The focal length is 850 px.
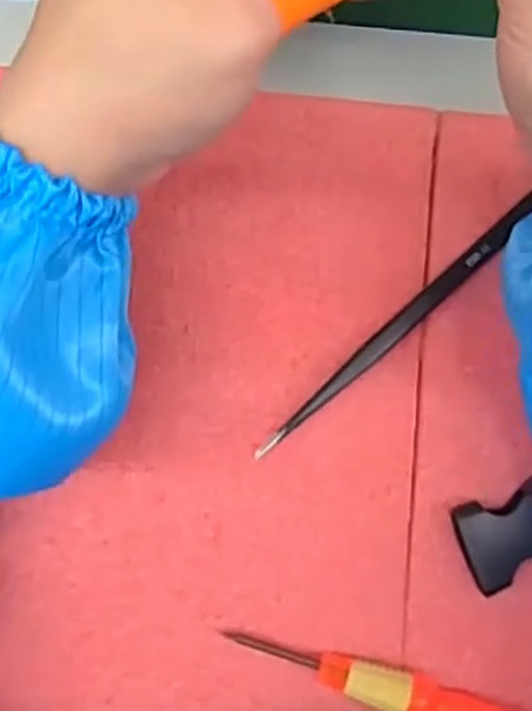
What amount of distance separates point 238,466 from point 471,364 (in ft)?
0.292

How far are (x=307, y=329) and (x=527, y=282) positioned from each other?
0.277ft

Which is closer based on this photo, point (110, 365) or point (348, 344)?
point (110, 365)

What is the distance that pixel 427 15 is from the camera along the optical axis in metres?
0.240

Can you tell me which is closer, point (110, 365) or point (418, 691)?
point (110, 365)

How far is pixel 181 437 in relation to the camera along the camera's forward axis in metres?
0.301

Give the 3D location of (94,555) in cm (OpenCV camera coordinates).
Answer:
(-5.7, 6.6, 30.0)

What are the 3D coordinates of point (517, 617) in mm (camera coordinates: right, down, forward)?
(88, 90, 305)

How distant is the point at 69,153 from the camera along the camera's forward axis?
0.200 m

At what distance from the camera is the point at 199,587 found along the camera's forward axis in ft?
0.989

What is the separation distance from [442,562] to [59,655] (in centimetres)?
13.3

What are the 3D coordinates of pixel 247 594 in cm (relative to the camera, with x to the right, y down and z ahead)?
(-0.6, 8.0, 30.2)

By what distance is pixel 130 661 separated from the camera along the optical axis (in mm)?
302

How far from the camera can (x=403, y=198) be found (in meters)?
0.300

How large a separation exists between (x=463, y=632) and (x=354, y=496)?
60mm

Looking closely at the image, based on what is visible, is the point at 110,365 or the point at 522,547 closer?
the point at 110,365

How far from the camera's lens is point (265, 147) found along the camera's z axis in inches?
11.67

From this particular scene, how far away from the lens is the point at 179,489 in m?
0.301

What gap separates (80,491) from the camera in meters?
0.299

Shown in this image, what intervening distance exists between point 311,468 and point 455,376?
6.0cm
